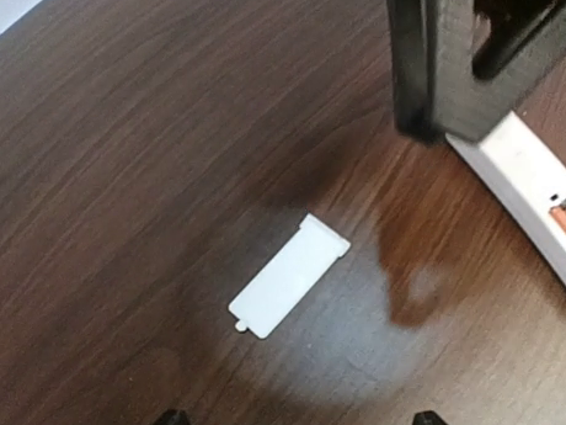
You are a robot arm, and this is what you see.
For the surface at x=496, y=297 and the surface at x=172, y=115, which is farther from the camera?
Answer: the surface at x=172, y=115
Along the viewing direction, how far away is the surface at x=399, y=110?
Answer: 129 mm
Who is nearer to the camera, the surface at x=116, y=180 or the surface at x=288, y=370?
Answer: the surface at x=288, y=370
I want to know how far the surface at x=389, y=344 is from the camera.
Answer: 175 mm
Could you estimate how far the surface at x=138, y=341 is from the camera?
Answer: 192 mm
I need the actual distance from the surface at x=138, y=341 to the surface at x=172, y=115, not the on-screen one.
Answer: 145 mm
